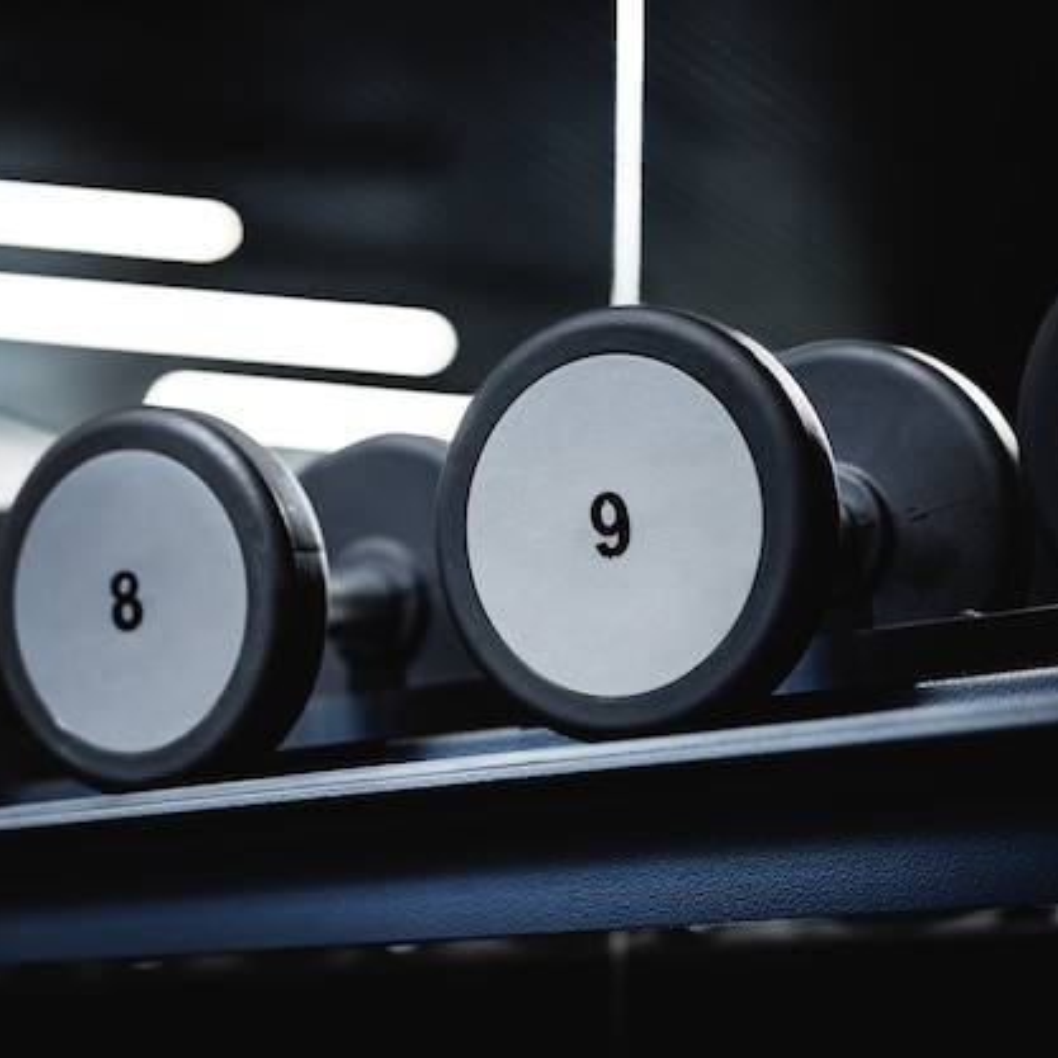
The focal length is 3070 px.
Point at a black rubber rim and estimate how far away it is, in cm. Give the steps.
Location: (782, 518)
Opposite edges: (650, 726), (681, 310)
Span in the image = √((681 − 650)² + (726 − 310)²) = 417 px
Real span ≈ 14.3 cm
Depth = focal length × real span ÷ span in the image = 3070 × 14.3 ÷ 417 = 105.3 cm
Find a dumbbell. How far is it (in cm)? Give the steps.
Location: (711, 513)
Opposite edges: (442, 549), (1016, 468)
Span in the image = √((1016 − 442)² + (549 − 468)²) = 580 px
Real span ≈ 20.3 cm
Depth = focal length × real span ÷ span in the image = 3070 × 20.3 ÷ 580 = 107.5 cm
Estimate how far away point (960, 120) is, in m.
1.363
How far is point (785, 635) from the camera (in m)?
1.042
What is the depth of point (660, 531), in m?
1.063
